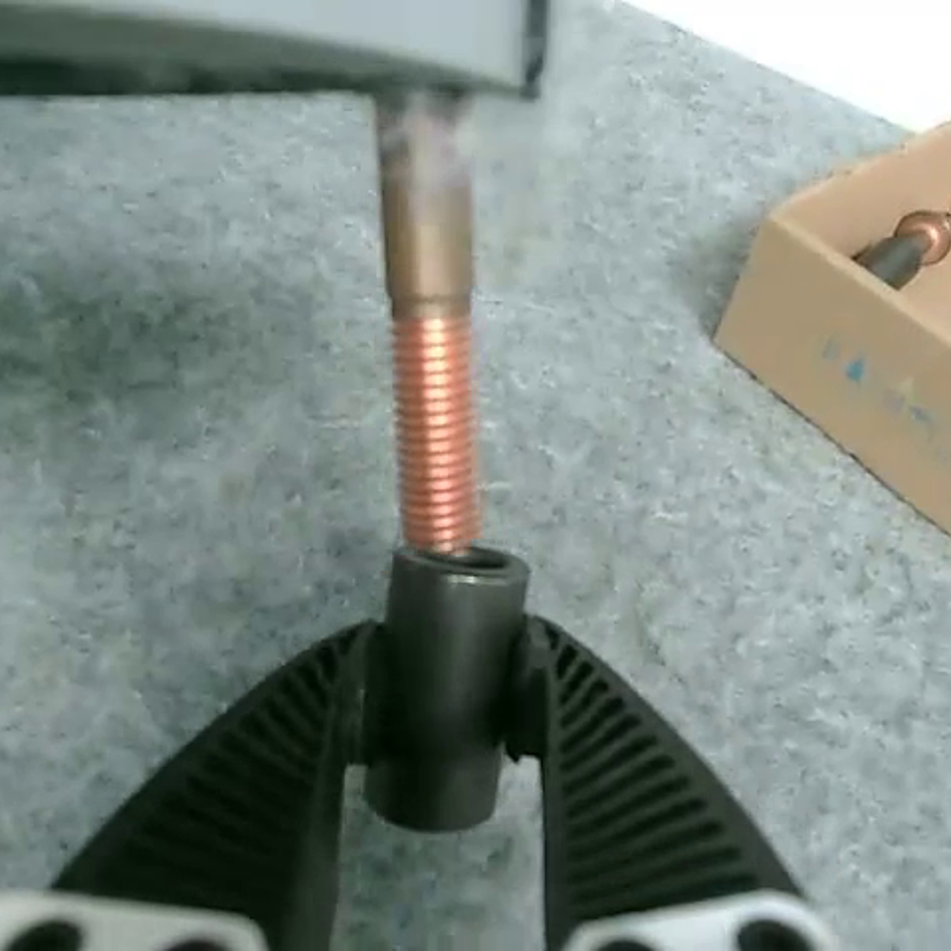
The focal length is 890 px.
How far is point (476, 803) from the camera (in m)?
0.122
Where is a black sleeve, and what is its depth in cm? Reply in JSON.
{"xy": [446, 676], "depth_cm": 11.7}
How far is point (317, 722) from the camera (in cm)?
10.3
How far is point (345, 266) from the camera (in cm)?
28.2
